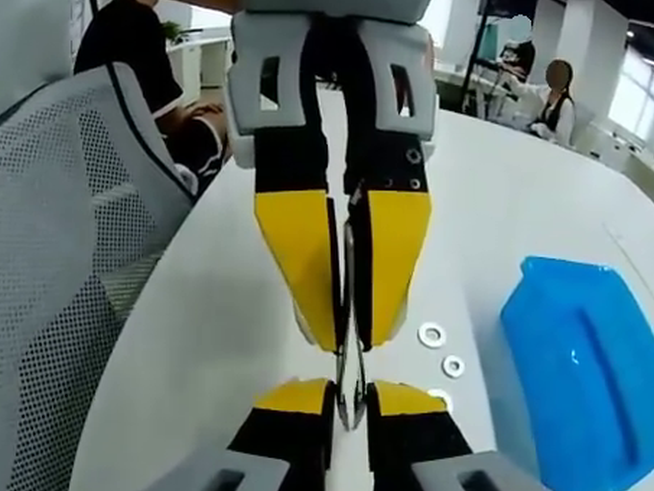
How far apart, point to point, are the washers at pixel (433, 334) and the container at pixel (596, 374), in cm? approx. 15.1 centimetres
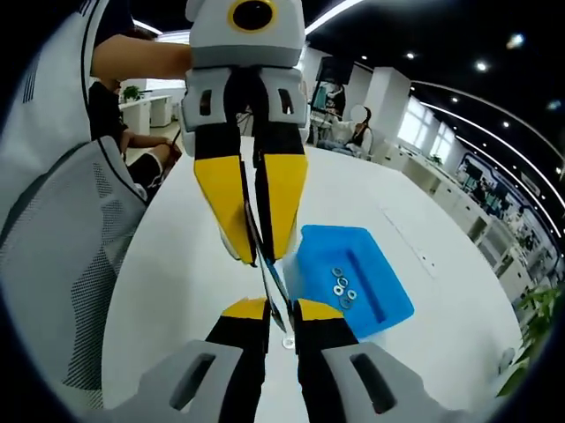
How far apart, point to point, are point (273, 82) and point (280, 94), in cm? approx. 1.4 centimetres
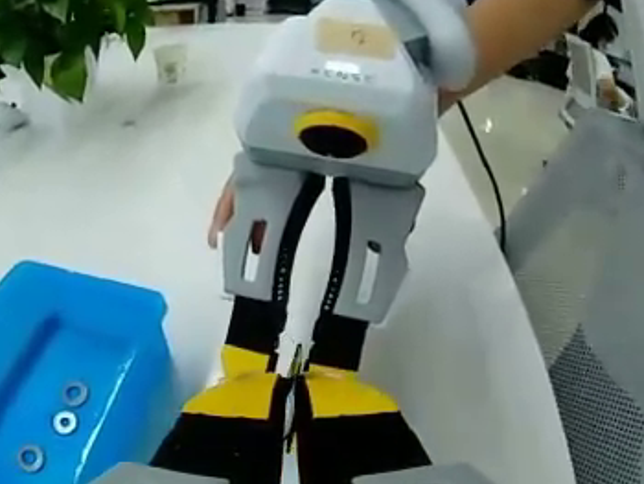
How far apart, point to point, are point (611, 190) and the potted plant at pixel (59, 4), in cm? approx. 60.9 centimetres
